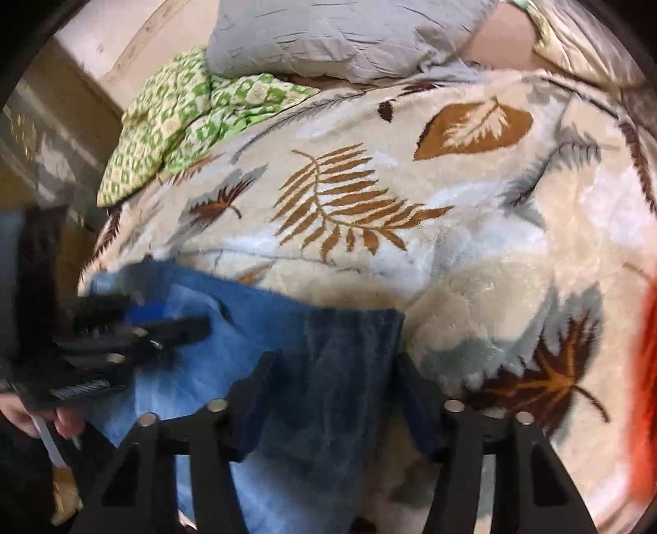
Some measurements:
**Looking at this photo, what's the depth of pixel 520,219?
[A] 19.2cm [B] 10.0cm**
[B]

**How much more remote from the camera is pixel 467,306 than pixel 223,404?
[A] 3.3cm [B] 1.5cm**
[A]

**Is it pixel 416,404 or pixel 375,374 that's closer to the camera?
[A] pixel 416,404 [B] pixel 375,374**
[A]

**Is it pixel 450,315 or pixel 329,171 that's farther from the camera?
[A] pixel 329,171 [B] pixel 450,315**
[A]

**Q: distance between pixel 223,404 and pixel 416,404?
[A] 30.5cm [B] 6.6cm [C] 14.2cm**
[B]

